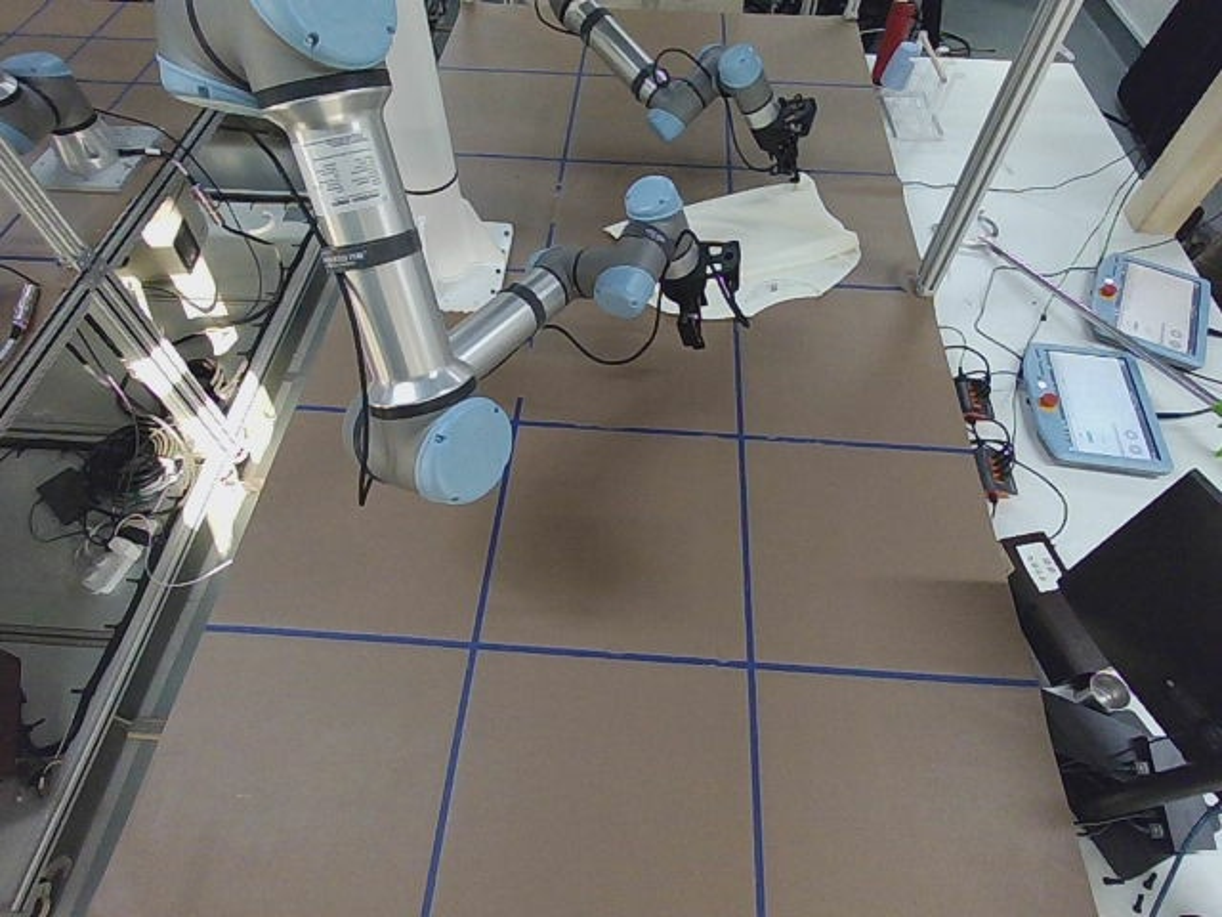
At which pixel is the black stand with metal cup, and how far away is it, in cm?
(1137, 807), 95.4 cm
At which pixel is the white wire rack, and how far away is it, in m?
(913, 109), 2.009 m
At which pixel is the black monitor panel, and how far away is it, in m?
(1150, 587), 0.861 m
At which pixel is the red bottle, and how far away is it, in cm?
(896, 29), 197.8 cm
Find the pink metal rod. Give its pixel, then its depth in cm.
(1102, 318), 150.2 cm
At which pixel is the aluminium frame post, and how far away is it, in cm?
(1051, 33), 101.1 cm
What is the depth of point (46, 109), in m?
1.542
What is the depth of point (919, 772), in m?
0.925
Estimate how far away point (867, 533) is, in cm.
112.7
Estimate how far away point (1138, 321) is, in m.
1.507
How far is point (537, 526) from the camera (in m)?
1.135
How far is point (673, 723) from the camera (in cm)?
95.8
